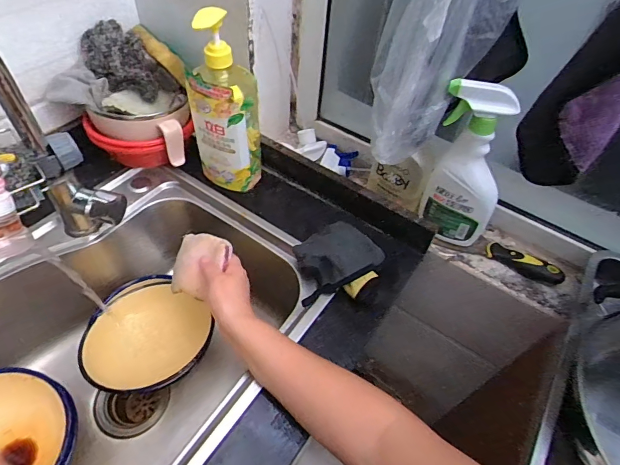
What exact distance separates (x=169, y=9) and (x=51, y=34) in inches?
6.87

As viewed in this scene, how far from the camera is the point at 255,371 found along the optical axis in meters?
0.443

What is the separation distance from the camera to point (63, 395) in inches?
21.53

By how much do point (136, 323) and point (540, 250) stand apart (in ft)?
2.134

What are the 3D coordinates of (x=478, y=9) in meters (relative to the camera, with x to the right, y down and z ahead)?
(0.181, -0.241, 0.423)

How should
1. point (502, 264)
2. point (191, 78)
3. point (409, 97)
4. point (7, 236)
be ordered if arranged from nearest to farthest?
point (7, 236), point (409, 97), point (191, 78), point (502, 264)

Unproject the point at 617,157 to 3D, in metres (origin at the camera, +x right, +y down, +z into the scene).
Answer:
(0.394, -0.096, 0.503)

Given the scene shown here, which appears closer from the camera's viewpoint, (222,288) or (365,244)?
(222,288)

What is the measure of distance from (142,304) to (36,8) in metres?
0.453

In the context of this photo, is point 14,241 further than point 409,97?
No

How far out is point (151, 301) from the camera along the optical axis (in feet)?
2.109

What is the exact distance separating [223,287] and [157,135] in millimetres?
286

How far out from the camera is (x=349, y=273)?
530 millimetres

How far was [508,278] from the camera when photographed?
23.28 inches

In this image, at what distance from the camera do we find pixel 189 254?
0.556 meters

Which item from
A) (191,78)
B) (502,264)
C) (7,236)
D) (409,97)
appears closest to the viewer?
(7,236)

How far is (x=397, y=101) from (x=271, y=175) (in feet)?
0.896

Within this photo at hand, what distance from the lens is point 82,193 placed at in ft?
1.746

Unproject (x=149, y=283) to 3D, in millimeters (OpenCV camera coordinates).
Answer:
(-270, 85, 659)

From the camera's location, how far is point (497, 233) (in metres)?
0.640

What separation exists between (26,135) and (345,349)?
1.508 feet

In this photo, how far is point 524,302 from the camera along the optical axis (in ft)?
1.884

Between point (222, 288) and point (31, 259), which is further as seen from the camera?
point (31, 259)
